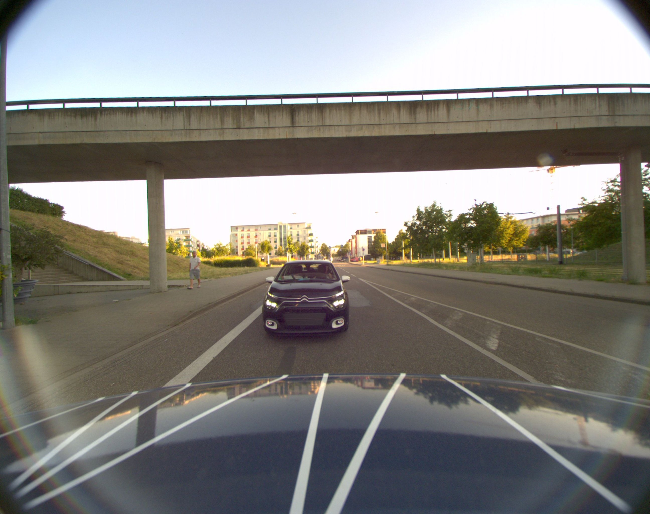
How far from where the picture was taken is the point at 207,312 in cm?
677

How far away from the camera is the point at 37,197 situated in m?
18.7

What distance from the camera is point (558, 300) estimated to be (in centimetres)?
809

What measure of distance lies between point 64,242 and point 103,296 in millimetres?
2637

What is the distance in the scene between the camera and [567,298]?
28.2 ft

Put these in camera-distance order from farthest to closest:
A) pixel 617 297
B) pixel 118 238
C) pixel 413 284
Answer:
pixel 118 238
pixel 413 284
pixel 617 297

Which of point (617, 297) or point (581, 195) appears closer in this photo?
point (617, 297)

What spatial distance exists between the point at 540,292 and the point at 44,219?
32774 millimetres

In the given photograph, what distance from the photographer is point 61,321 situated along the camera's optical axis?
6.03 metres

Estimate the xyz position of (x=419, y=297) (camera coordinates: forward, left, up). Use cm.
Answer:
(891, -364, -147)

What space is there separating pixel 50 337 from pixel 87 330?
1.76 ft

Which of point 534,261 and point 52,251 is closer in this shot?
point 52,251

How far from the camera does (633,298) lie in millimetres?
7584

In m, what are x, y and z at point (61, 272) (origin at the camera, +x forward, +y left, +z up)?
(13.94, 16.20, -0.79)

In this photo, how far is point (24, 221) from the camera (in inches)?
634

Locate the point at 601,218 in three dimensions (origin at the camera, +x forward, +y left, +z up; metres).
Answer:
(21.77, -26.29, 3.89)

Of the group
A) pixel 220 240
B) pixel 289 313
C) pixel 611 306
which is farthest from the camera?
pixel 220 240

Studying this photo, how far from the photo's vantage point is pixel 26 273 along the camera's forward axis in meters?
8.66

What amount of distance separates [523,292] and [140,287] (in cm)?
1792

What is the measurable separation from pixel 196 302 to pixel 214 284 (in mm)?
5030

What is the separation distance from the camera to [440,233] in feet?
81.8

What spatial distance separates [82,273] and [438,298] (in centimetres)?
2043

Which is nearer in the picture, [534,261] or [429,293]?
[429,293]
